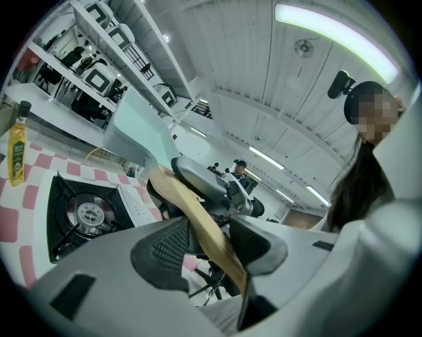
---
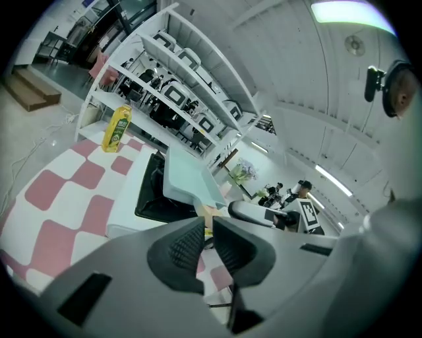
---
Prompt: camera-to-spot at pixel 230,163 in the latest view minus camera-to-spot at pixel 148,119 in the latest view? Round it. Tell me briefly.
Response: About 4.2 m.

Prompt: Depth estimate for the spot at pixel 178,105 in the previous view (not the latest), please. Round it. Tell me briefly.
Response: Somewhere near 1.6 m.

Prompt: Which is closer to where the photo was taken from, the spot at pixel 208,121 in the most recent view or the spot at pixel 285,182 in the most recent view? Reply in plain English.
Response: Closer: the spot at pixel 208,121 in the most recent view

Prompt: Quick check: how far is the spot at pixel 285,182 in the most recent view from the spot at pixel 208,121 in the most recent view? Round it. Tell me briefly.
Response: About 4.3 m apart.

